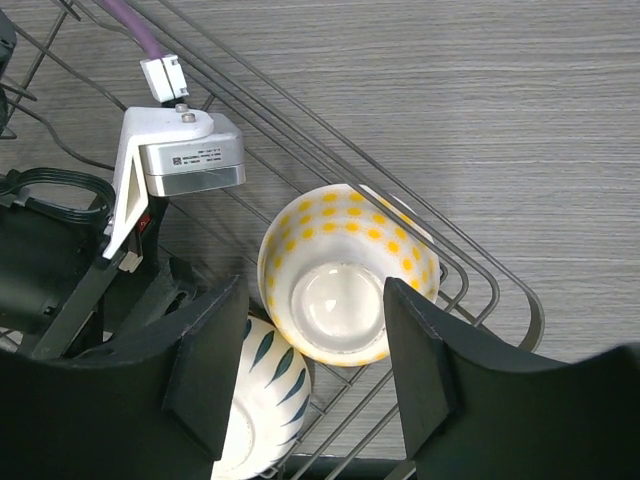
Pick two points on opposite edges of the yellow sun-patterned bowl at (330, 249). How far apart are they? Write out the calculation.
Real size ≈ 9.2 cm
Opposite edges: (289, 342), (389, 217)
Size in pixels = √((389 − 289)² + (342 − 217)²) = 160 px
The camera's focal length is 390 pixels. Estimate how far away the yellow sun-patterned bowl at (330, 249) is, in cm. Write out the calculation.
Distance = focal length × real size ÷ size in pixels = 390 × 9.2 ÷ 160 = 22.4 cm
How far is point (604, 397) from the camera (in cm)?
3.9
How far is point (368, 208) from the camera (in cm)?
21.0
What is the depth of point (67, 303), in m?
0.160
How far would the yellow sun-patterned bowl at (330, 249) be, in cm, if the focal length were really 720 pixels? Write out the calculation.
Distance = focal length × real size ÷ size in pixels = 720 × 9.2 ÷ 160 = 41.4 cm
